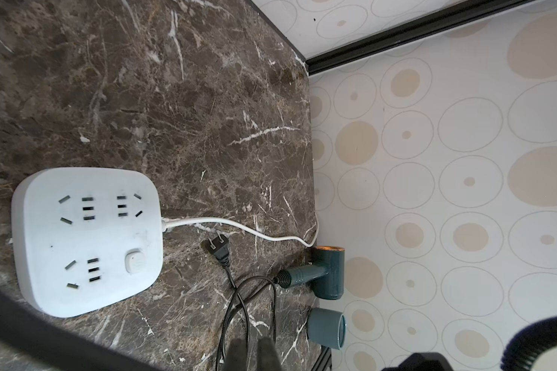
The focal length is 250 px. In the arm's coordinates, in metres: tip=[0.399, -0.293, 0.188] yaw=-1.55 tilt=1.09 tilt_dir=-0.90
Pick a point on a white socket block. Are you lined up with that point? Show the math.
White socket block: pixel (85, 213)
Going straight down, the gripper lands at: (77, 300)
Error right in the picture ~ 0.001 m
Error up in the picture ~ 0.056 m
Picture right, in the arm's axes = (cos(yaw), sin(yaw)) = (cos(-1.55), sin(-1.55)) = (0.021, -1.000)
Picture up, in the arm's axes = (-sin(yaw), cos(yaw)) = (1.000, 0.021)
Move = error right * picture right + error up * picture up = 0.001 * (0.021, -1.000) + 0.056 * (1.000, 0.021) = (0.056, 0.000) m
Goal = tip + move = (0.399, -0.293) + (0.056, 0.000) = (0.455, -0.293) m
Distance to move = sqrt(0.056**2 + 0.000**2) = 0.056 m
Lined up (within 0.02 m)? 0.056 >= 0.02, so no
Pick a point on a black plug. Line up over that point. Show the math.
Black plug: pixel (217, 246)
Going straight down, the gripper lands at: (77, 300)
Error right in the picture ~ 0.165 m
Error up in the picture ~ 0.029 m
Picture right, in the arm's axes = (cos(yaw), sin(yaw)) = (cos(-1.55), sin(-1.55)) = (0.021, -1.000)
Picture up, in the arm's axes = (-sin(yaw), cos(yaw)) = (1.000, 0.021)
Move = error right * picture right + error up * picture up = 0.165 * (0.021, -1.000) + 0.029 * (1.000, 0.021) = (0.032, -0.164) m
Goal = tip + move = (0.399, -0.293) + (0.032, -0.164) = (0.431, -0.457) m
Distance to move = sqrt(0.032**2 + (-0.164)**2) = 0.167 m
Already lined up (within 0.02 m)? 0.167 >= 0.02, so no
